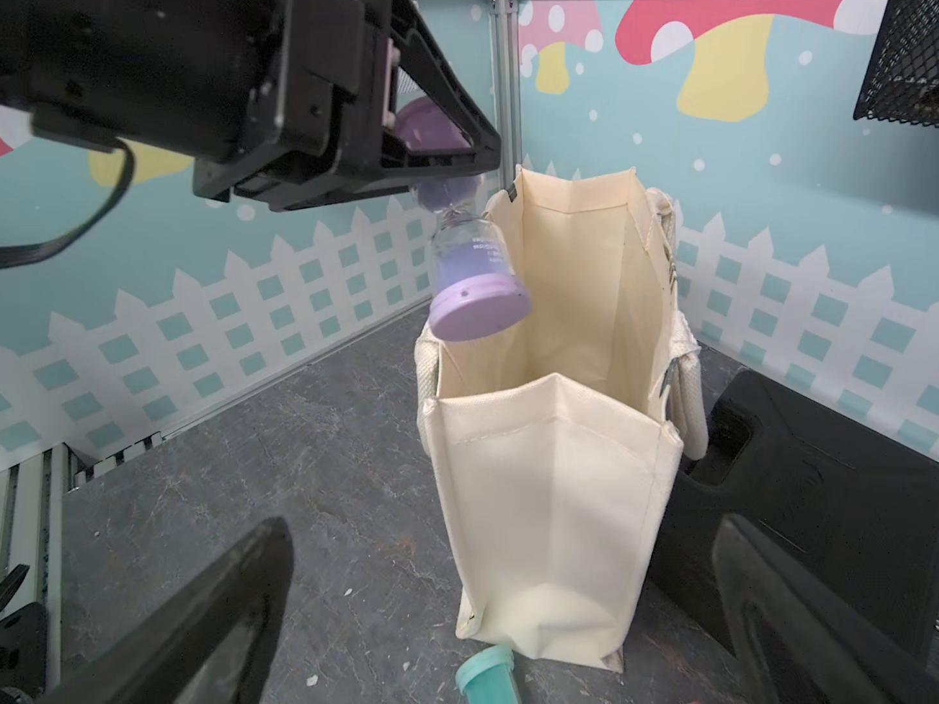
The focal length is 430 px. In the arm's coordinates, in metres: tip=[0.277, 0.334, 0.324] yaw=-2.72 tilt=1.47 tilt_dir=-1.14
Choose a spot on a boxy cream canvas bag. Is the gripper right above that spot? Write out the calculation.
Boxy cream canvas bag: pixel (552, 498)
Where the gripper would land: below the picture
Offset right in the picture ≈ 0.019 m
Offset up in the picture ≈ 0.110 m
Picture right, in the arm's axes = (cos(yaw), sin(yaw)) = (cos(-2.72), sin(-2.72)) = (-0.912, -0.409)
Picture up, in the arm's axes = (-sin(yaw), cos(yaw)) = (0.409, -0.912)
Move = offset right × picture right + offset up × picture up = 0.019 × (-0.912, -0.409) + 0.110 × (0.409, -0.912) = (0.028, -0.108) m
New position = tip + move = (0.277, 0.334) + (0.028, -0.108) = (0.305, 0.226) m
Distance to move = √(0.028² + (-0.108)²) = 0.112 m
Lined up (within 0.02 m)? 0.112 ≥ 0.02, so no
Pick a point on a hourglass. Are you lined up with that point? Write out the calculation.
Hourglass: pixel (477, 277)
Where the gripper would land: below the picture
Offset right in the picture ≈ -0.013 m
Offset up in the picture ≈ 0.108 m
Picture right, in the arm's axes = (cos(yaw), sin(yaw)) = (cos(-2.72), sin(-2.72)) = (-0.912, -0.409)
Picture up, in the arm's axes = (-sin(yaw), cos(yaw)) = (0.409, -0.912)
Move = offset right × picture right + offset up × picture up = -0.013 × (-0.912, -0.409) + 0.108 × (0.409, -0.912) = (0.056, -0.093) m
New position = tip + move = (0.277, 0.334) + (0.056, -0.093) = (0.333, 0.241) m
Distance to move = √(0.056² + (-0.093)²) = 0.109 m
Lined up (within 0.02 m)? 0.109 ≥ 0.02, so no
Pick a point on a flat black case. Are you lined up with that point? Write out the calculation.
Flat black case: pixel (834, 498)
Where the gripper would land: below the picture
Offset right in the picture ≈ 0.258 m
Offset up in the picture ≈ 0.174 m
Picture right, in the arm's axes = (cos(yaw), sin(yaw)) = (cos(-2.72), sin(-2.72)) = (-0.912, -0.409)
Picture up, in the arm's axes = (-sin(yaw), cos(yaw)) = (0.409, -0.912)
Move = offset right × picture right + offset up × picture up = 0.258 × (-0.912, -0.409) + 0.174 × (0.409, -0.912) = (-0.164, -0.264) m
New position = tip + move = (0.277, 0.334) + (-0.164, -0.264) = (0.113, 0.070) m
Distance to move = √((-0.164)² + (-0.264)²) = 0.311 m
Lined up (within 0.02 m)? 0.311 ≥ 0.02, so no
